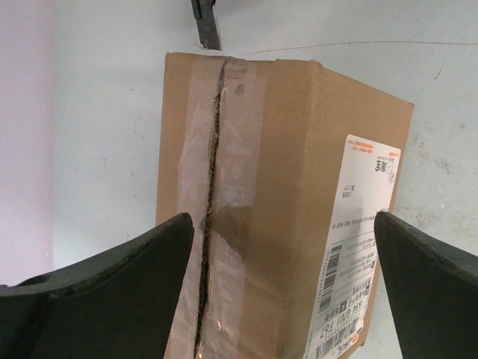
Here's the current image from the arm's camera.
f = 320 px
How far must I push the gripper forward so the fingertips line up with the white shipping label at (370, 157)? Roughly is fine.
0.04 metres

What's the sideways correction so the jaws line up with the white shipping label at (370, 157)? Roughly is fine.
right 0.05 metres

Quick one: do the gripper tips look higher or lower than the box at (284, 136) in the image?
lower

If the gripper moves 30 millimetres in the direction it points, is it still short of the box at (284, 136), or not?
no

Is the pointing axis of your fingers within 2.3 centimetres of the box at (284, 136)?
no

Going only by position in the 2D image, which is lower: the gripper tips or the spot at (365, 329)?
the spot at (365, 329)

